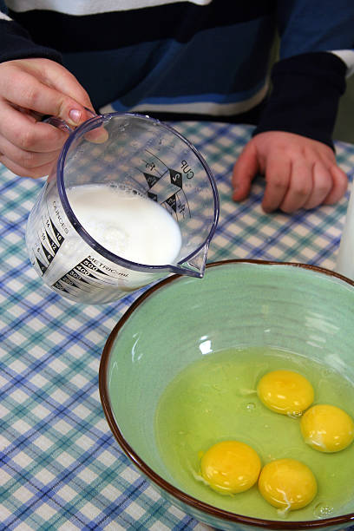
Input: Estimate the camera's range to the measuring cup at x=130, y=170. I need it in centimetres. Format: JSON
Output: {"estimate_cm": 61.5}
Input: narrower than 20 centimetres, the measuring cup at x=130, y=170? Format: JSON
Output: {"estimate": true}
